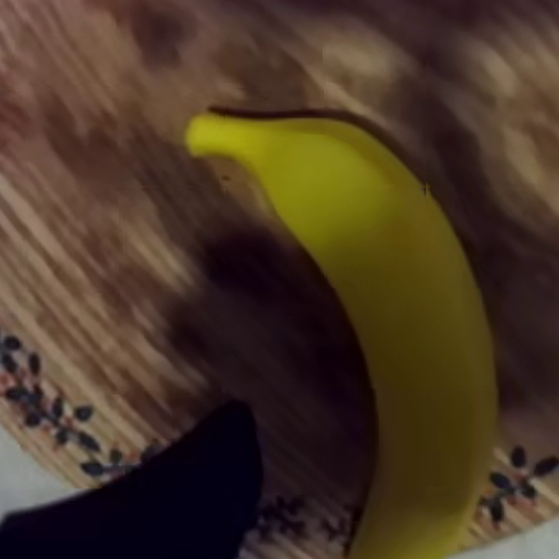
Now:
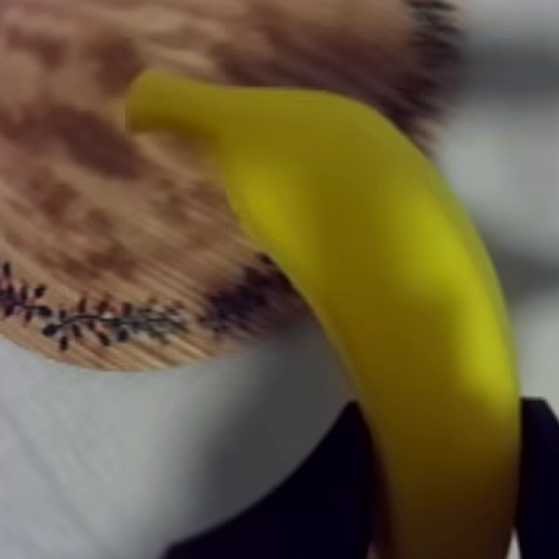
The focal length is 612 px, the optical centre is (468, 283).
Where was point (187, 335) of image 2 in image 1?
[301, 537]
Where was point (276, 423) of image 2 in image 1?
out of view
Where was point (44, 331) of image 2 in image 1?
[84, 463]
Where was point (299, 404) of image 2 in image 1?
out of view
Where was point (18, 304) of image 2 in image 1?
[47, 415]
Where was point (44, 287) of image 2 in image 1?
[92, 408]
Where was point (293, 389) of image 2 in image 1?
out of view
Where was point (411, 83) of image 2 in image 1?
out of view
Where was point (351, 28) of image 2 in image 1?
out of view
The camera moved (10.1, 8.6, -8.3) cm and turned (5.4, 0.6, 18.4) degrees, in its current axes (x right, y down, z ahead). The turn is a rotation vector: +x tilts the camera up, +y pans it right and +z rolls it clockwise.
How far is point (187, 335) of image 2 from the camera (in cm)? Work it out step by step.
Same point in image 1: (301, 537)
Lens distortion: too large to triangulate
Estimated depth ≈ 25.0 cm
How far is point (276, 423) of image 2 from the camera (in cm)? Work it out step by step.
Same point in image 1: out of view, so can't triangulate
Estimated depth ≈ 27.3 cm
